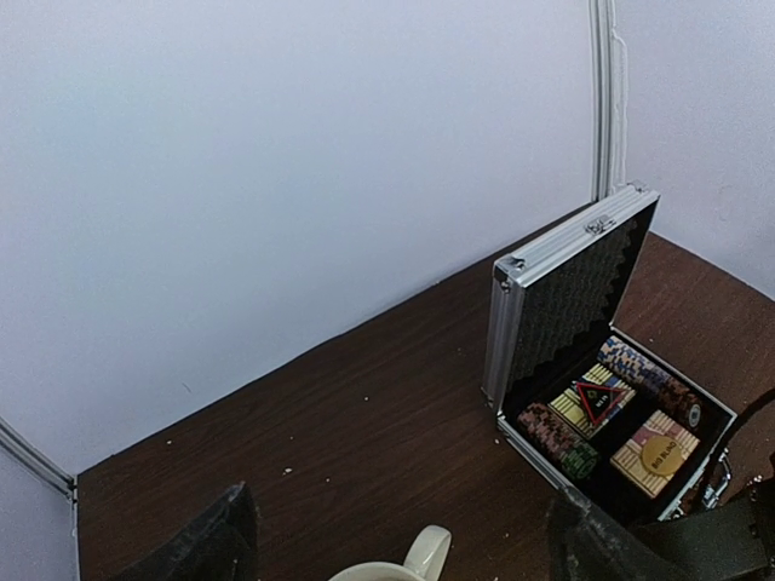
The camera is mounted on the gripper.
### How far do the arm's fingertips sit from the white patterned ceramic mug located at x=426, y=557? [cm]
20.3

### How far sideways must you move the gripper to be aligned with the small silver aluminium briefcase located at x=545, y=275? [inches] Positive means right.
+4.2

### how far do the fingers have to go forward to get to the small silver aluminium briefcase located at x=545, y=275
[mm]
212

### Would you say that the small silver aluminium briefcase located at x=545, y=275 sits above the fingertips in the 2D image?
yes

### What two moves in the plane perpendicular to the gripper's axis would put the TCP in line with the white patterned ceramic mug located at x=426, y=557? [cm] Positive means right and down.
+1.8, +18.0

